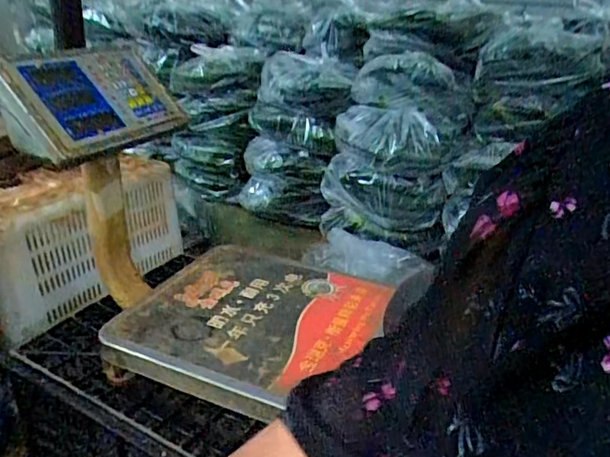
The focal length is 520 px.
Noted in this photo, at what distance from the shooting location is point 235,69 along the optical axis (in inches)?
77.63

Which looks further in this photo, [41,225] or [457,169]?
[457,169]

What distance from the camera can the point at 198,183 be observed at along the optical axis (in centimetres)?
194.2

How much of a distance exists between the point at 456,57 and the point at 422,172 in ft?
1.142

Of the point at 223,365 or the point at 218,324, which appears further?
the point at 218,324

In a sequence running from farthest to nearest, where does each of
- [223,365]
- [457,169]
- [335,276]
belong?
[457,169] → [335,276] → [223,365]

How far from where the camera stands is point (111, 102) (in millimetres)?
683

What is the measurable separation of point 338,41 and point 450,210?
0.948 m

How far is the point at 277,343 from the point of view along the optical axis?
66.3 centimetres

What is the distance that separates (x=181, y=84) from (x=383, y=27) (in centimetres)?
73.1

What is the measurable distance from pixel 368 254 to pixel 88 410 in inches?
27.47

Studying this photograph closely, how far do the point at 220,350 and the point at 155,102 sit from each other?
1.196ft

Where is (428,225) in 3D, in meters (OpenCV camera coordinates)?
(0.343, -0.009, 1.436)

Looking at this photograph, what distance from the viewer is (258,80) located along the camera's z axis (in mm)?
1943

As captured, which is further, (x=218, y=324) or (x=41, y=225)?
(x=41, y=225)

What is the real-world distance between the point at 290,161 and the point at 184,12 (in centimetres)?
68.5

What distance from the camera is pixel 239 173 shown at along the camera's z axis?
6.367 ft

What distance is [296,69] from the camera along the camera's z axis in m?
1.703

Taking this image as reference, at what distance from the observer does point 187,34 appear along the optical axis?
6.279 ft

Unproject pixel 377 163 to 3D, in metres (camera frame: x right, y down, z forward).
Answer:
(0.209, -0.186, 1.479)

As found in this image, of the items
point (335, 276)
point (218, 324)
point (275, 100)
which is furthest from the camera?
point (275, 100)

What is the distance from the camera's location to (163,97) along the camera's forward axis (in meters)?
0.788

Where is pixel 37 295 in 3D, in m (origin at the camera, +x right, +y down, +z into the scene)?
(-0.463, 0.116, 0.912)
